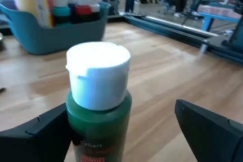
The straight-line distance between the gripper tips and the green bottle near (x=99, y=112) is 2 in.
